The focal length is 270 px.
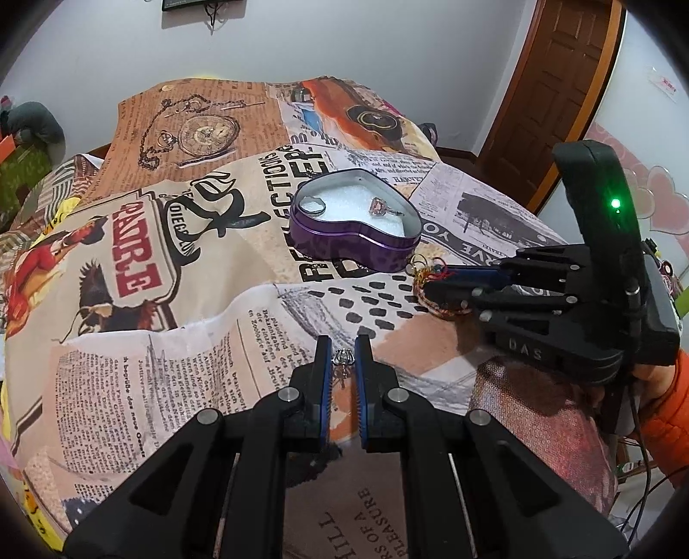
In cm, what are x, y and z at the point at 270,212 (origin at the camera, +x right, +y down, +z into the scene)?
(-6.5, -5.6, 21.8)

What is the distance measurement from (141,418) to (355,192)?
0.230 metres

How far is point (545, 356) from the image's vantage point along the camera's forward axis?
8.9cm

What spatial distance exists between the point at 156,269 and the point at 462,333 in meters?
0.234

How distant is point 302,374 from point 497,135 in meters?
2.264

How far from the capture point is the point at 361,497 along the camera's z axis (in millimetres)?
84

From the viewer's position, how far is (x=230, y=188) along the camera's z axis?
23.9 cm

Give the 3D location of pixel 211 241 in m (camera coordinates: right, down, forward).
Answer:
(-0.102, -0.028, 0.183)

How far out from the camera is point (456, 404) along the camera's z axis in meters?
0.120

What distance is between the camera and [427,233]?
237 millimetres

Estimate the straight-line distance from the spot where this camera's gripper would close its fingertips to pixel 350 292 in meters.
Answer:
0.049

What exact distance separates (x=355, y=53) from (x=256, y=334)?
5.113 feet

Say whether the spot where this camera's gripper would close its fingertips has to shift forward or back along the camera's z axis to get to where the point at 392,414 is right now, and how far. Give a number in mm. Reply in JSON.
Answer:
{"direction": "back", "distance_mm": 57}

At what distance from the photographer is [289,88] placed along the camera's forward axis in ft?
2.090

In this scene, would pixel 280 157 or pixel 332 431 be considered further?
pixel 280 157

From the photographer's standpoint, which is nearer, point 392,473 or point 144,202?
point 392,473

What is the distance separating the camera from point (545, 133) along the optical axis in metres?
1.214

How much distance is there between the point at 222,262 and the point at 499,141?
7.243 feet

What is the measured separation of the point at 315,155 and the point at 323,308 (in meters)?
0.196

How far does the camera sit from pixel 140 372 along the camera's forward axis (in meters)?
0.112

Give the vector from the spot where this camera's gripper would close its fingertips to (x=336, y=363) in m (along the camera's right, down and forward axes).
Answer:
(-0.004, 0.011, 0.004)

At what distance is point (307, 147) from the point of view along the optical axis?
0.404 m

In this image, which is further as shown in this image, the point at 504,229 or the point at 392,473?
the point at 504,229

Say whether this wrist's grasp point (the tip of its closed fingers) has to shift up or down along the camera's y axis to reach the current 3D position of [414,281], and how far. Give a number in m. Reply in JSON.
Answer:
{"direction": "up", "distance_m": 0.031}

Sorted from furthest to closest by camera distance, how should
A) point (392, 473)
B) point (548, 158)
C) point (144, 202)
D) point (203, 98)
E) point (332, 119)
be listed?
point (548, 158)
point (332, 119)
point (203, 98)
point (144, 202)
point (392, 473)

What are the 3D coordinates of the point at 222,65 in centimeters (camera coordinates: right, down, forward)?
(-60.0, -104.2, 87.4)

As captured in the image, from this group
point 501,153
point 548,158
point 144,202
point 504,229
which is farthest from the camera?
point 501,153
